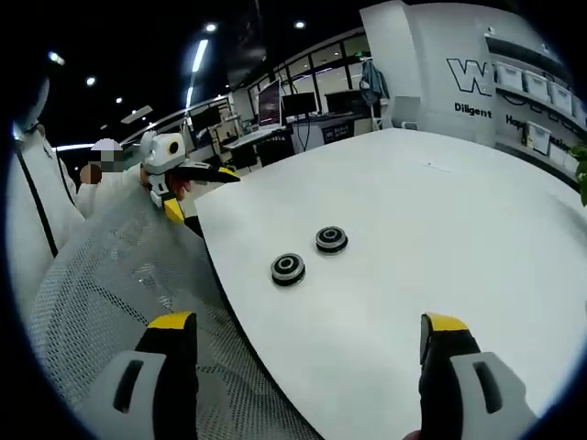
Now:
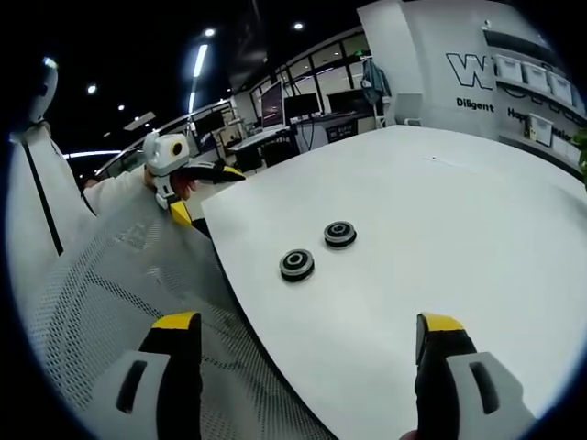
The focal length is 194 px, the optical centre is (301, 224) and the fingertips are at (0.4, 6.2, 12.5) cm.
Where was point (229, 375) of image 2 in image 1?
[219, 374]
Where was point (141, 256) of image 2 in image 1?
[135, 253]
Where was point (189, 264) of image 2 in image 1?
[181, 262]
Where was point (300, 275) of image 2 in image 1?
[291, 279]
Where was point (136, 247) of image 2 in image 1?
[130, 243]
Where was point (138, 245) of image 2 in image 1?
[133, 242]
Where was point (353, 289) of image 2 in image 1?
[344, 294]
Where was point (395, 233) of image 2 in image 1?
[387, 239]
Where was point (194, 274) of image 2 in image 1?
[187, 272]
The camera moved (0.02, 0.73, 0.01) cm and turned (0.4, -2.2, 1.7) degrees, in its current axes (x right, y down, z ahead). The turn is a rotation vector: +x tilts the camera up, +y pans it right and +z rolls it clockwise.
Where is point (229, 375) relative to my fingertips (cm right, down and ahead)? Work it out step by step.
Same point in image 1: (219, 374)
Lens distortion: too large to triangulate
Estimated depth ≈ 13.2 cm
Right of the camera ≈ -6.7 cm
Down from the camera ≈ 14.1 cm
From the fingertips = (right, down, depth) - fingertips = (-6.7, 14.1, 13.2) - (0.4, 6.2, 12.5) = (-7.1, 7.9, 0.7) cm
Is that point where the fingertips would close? no
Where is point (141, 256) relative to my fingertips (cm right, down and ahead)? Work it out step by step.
Same point in image 1: (135, 253)
Lens distortion: too large to triangulate
Estimated depth ≈ 17.8 cm
Right of the camera ≈ -19.8 cm
Down from the camera ≈ 3.9 cm
From the fingertips = (right, down, depth) - fingertips = (-19.8, 3.9, 17.8) - (0.4, 6.2, 12.5) = (-20.2, -2.3, 5.3) cm
Is that point where the fingertips would close? no
